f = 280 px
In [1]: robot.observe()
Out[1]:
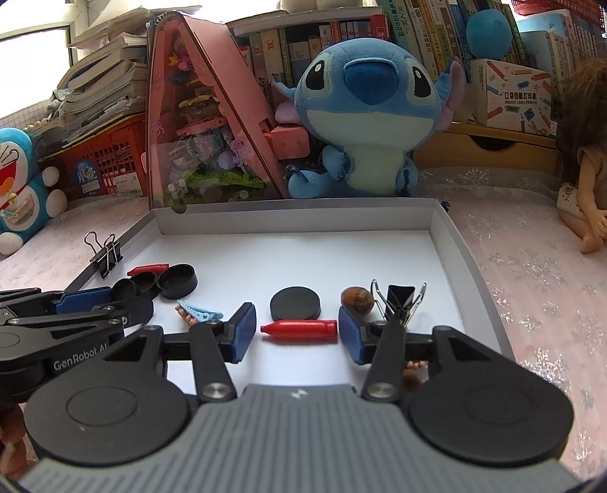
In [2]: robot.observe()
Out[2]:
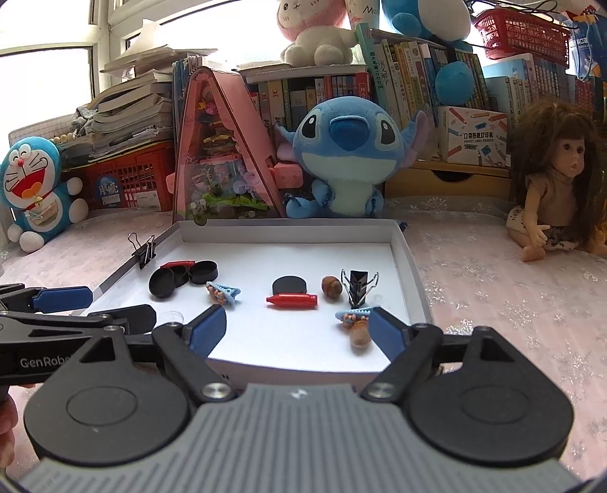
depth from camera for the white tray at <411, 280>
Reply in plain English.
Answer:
Estimated at 242 mm.
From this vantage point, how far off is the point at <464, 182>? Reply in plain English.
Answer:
Somewhere near 407 mm.
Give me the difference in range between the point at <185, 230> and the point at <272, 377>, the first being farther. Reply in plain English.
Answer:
Close to 228 mm.
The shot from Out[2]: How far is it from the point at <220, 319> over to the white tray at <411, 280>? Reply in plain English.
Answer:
Close to 184 mm.
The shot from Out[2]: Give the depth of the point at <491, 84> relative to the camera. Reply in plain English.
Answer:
Looks like 373 mm.
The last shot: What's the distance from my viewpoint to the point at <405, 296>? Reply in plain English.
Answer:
Depth: 248 mm.
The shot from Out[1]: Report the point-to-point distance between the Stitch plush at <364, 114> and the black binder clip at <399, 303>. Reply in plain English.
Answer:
I'd say 164 mm.
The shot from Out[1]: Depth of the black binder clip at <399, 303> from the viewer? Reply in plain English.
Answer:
I'd say 142 mm.
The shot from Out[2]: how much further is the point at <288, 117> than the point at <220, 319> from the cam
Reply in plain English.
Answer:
That's about 348 mm.
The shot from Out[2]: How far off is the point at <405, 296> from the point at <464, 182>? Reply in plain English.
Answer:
Approximately 280 mm.
